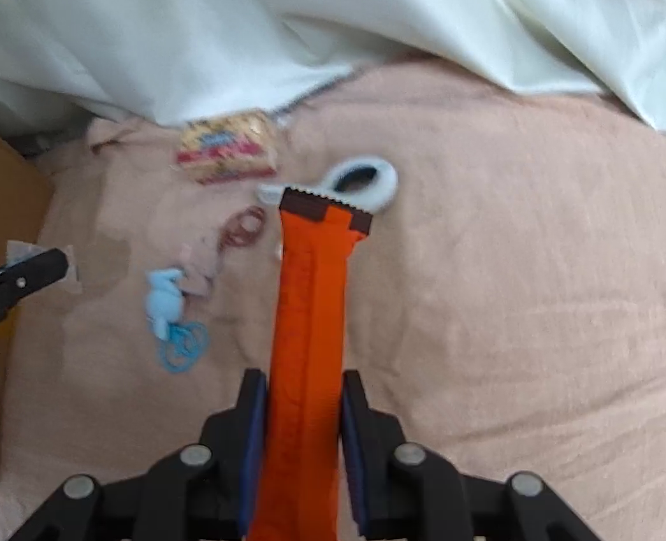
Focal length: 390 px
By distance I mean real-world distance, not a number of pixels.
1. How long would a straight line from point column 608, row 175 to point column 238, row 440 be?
27 centimetres
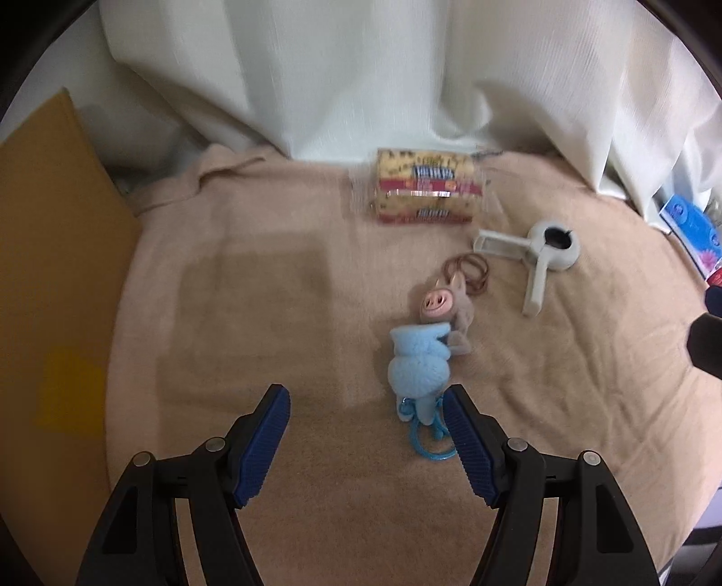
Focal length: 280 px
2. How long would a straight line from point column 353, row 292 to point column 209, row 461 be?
12 centimetres
